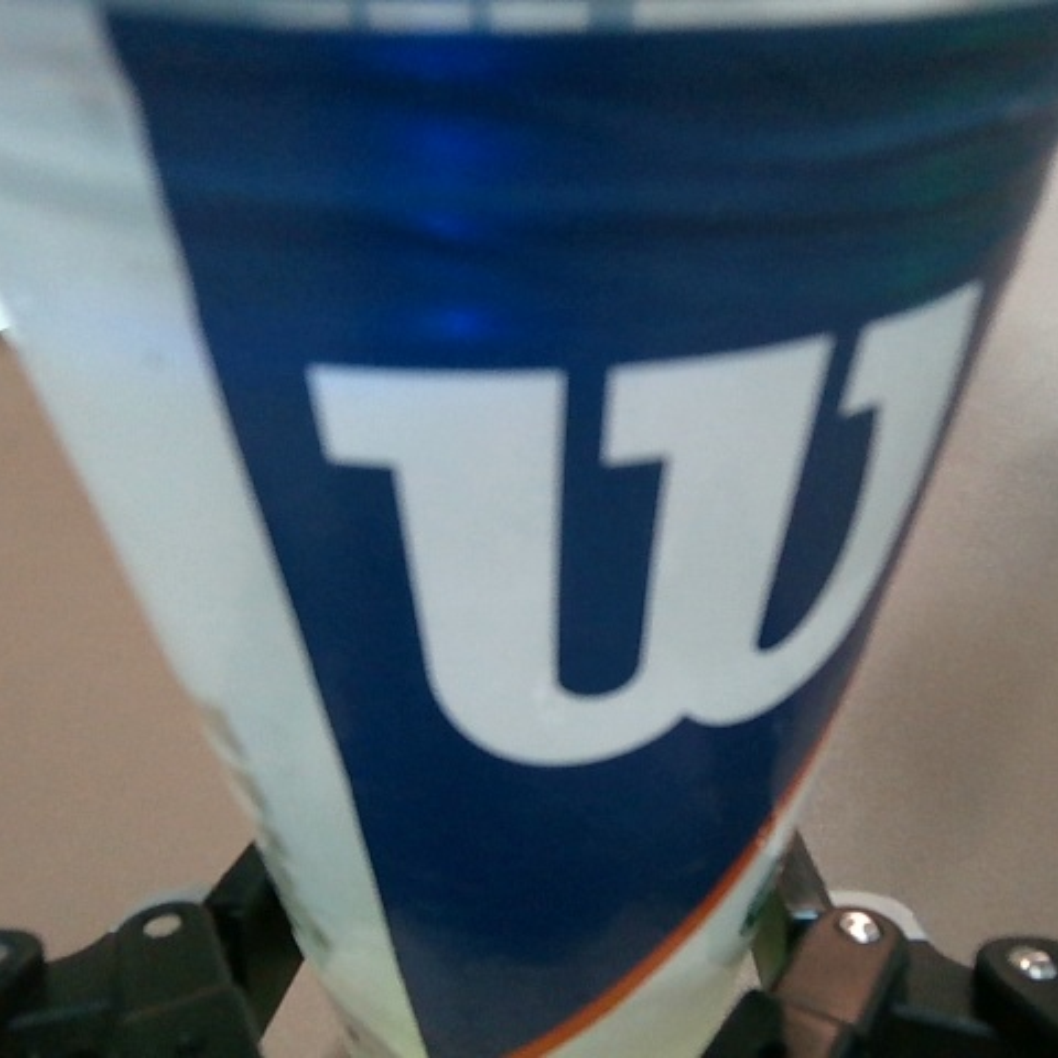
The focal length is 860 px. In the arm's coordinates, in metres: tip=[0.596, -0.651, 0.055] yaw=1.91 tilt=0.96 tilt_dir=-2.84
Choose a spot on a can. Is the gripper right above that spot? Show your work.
Can: pixel (497, 353)
Spot straight below the gripper: (535, 976)
Gap right in the picture ≈ -0.001 m
Gap up in the picture ≈ -0.037 m, ignoring height (the point only appears above the landing spot because of the viewpoint)
Picture right, in the arm's axes = (cos(yaw), sin(yaw)) = (cos(1.91), sin(1.91)) = (-0.333, 0.943)
Picture up, in the arm's axes = (-sin(yaw), cos(yaw)) = (-0.943, -0.333)
Move = gap right · picture right + gap up · picture up = -0.001 · (-0.333, 0.943) + (-0.037) · (-0.943, -0.333) = (0.035, 0.011) m
Target = tip + move = (0.596, -0.651) + (0.035, 0.011) = (0.631, -0.640) m
Distance to move = √(0.035² + 0.011²) = 0.037 m
Lined up (within 0.02 m)? 0.037 ≥ 0.02, so no
